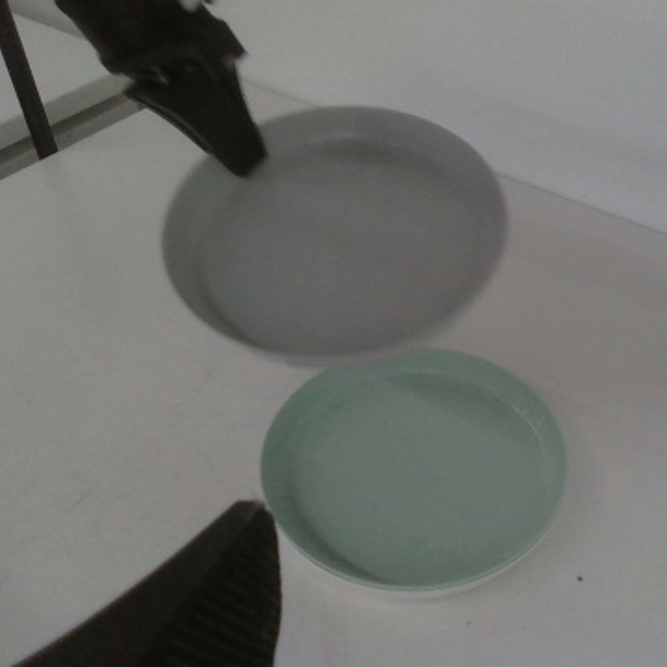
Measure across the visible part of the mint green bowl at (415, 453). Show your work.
Physical size ≈ 18.4 cm
Opposite edges: (262, 471), (566, 471)
Size in the image = 566 - 262 = 304 px
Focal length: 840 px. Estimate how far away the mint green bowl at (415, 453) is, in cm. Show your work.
Distance from the camera = focal length · physical size / size in the image = 840 · 18.4 / 304 = 50.8 cm
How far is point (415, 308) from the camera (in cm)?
45.1
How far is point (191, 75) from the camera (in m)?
0.420
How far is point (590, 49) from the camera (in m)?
0.665
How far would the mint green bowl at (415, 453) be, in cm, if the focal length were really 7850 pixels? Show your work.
Distance from the camera = focal length · physical size / size in the image = 7850 · 18.4 / 304 = 475.1 cm
